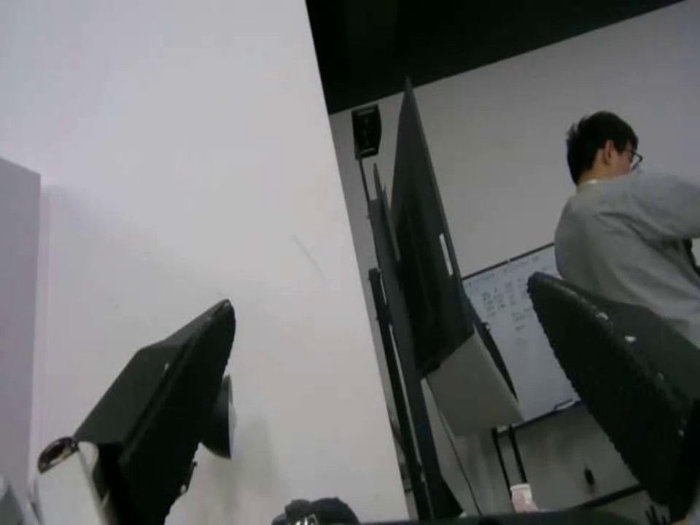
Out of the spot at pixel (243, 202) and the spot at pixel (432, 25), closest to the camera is the spot at pixel (243, 202).
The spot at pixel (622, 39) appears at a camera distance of 3.53 m.
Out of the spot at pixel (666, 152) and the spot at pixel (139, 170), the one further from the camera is the spot at pixel (666, 152).
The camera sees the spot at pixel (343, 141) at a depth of 3.44 m.
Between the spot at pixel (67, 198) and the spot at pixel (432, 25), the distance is 3.56 m.
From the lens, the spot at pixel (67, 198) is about 1.00 m away.
